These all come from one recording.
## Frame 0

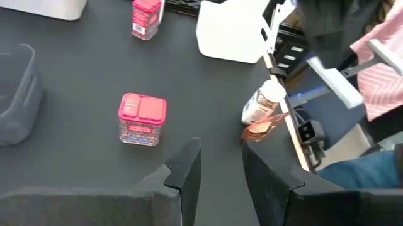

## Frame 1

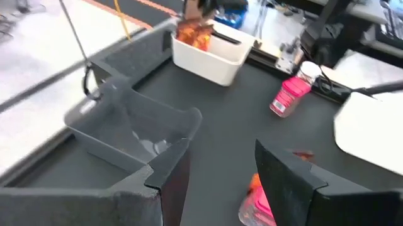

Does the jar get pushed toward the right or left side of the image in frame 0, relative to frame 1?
left
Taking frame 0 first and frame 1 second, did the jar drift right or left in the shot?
right
